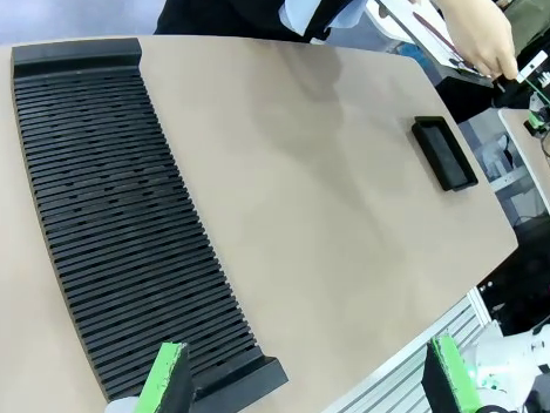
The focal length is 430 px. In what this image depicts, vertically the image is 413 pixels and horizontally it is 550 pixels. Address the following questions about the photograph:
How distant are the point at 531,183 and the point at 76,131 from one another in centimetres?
198.3

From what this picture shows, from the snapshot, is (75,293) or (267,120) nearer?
(75,293)

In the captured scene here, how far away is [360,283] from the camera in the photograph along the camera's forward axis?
62.4cm

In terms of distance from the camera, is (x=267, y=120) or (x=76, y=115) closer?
(x=76, y=115)

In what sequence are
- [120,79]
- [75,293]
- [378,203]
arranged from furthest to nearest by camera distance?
1. [378,203]
2. [120,79]
3. [75,293]

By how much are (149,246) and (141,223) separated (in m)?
0.028

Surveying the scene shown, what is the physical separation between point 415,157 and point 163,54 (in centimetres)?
55.0

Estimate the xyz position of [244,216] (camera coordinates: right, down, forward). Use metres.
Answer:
(-0.041, 0.013, 0.565)

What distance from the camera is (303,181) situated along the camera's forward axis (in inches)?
25.69

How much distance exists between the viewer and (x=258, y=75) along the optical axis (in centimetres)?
70.9

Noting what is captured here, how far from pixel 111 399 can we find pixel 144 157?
0.276 m

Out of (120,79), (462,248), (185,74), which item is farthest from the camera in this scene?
(462,248)

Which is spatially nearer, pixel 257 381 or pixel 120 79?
pixel 257 381

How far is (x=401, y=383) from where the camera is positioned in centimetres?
77.3

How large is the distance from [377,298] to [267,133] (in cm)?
30.8

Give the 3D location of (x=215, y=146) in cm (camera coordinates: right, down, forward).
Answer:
(-8.4, -8.5, 59.0)

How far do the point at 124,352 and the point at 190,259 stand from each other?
0.425ft

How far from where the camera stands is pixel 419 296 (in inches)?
26.99

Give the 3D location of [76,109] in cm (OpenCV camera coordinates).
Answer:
(-24.0, -11.8, 46.9)

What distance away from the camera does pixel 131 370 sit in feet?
1.242

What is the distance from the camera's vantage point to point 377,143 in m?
0.811

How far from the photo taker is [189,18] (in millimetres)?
752

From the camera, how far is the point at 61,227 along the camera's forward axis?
404 mm
